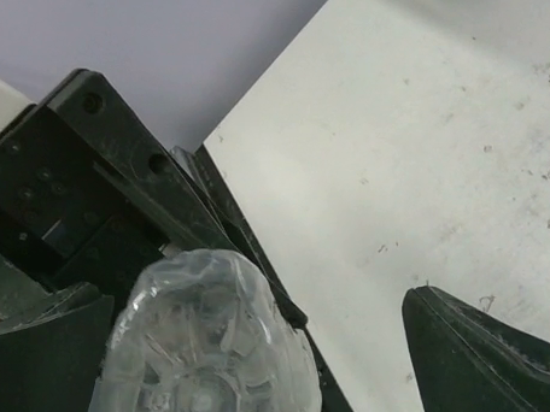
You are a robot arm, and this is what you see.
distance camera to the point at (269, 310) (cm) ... 11
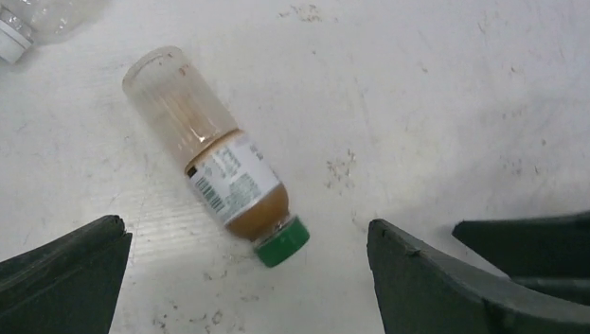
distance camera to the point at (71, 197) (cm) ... 29
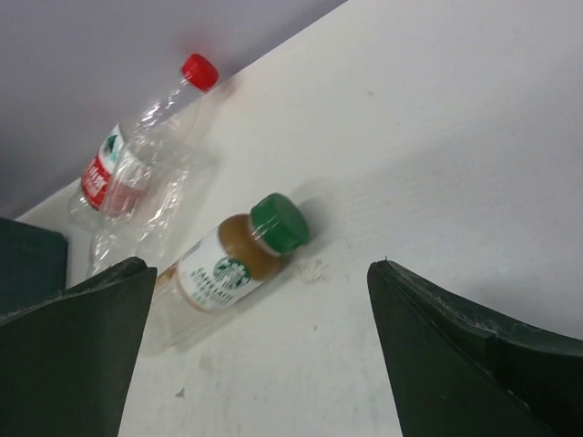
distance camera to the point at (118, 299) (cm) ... 11
